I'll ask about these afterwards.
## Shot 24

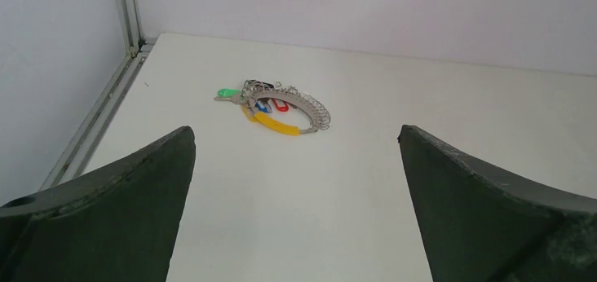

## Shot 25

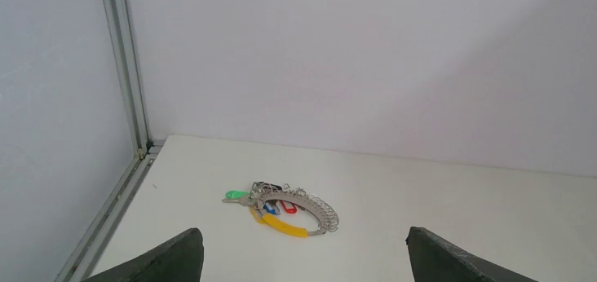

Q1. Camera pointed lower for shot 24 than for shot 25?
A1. yes

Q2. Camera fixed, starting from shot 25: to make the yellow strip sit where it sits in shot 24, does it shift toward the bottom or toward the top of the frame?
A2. toward the top

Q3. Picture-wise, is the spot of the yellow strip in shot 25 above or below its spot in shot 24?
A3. below

